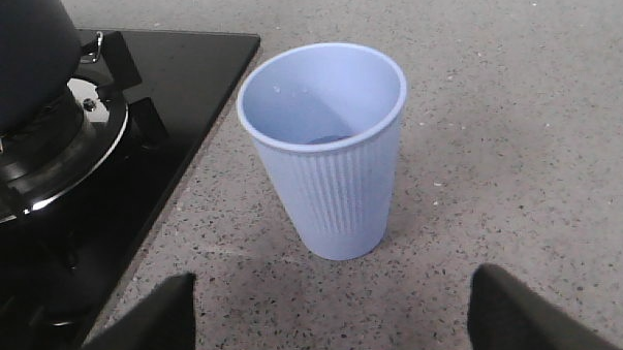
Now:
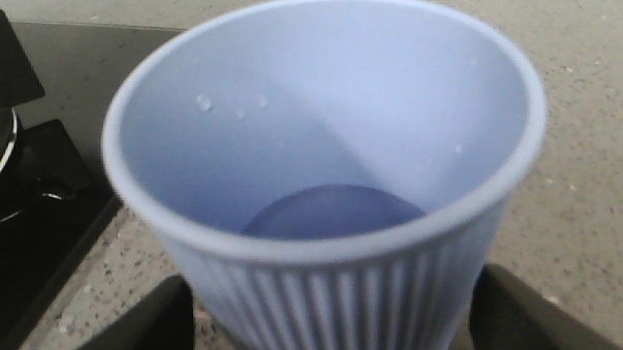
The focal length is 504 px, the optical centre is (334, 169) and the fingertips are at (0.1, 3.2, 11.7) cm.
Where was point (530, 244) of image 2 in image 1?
[433, 158]
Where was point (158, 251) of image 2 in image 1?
[224, 169]
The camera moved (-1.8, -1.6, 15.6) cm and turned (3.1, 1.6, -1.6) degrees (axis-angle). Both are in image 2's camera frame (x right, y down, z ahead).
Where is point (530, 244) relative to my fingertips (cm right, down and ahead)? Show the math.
In image 1: (433, 158)
Lens distortion: small
Corrected for the turn = (433, 158) rotated by (-3.1, -1.6, 1.6) degrees = (418, 188)
Shift in x = 418 - 530 = -112 px
Pixels from centre = 418 - 334 = 84 px
Depth = (focal length * move right - pixels from centre * move ahead) / shift = (504 * (-1.8) - 84 * 15.6) / (-112) = (-907.2 - 1310.4) / (-112) = -2217.6 / (-112) = 19.8 cm
Right of the camera = (x - centre x) * depth / focal length = (530 - 334) * 19.8 / 504 = 7.7 cm
Down from the camera = (y - centre y) * depth / focal length = (244 - 169) * 19.8 / 504 = 2.9 cm
Offset = (right, down, depth) - fingertips = (7.7, 2.9, 19.8) - (0.1, 3.2, 11.7) = (7.6, -0.3, 8.1) cm
Between the fingers? no
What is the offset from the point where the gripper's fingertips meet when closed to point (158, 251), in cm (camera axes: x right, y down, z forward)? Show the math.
In image 1: (224, 169)
Lens distortion: small
Corrected for the turn = (224, 169) rotated by (-3.1, -1.6, 1.6) degrees = (209, 193)
Shift in y = 193 - 251 = -58 px
Pixels from centre = 193 - 169 = 24 px
Depth = (focal length * move down - pixels from centre * move ahead) / shift = (504 * (-1.6) - 24 * 15.6) / (-58) = (-806.4 - 374.4) / (-58) = -1180.8 / (-58) = 20.4 cm
Right of the camera = (x - centre x) * depth / focal length = (158 - 334) * 20.4 / 504 = -7.1 cm
Down from the camera = (y - centre y) * depth / focal length = (251 - 169) * 20.4 / 504 = 3.3 cm
Offset = (right, down, depth) - fingertips = (-7.1, 3.3, 20.4) - (0.1, 3.2, 11.7) = (-7.2, 0.1, 8.7) cm
Between the fingers? no
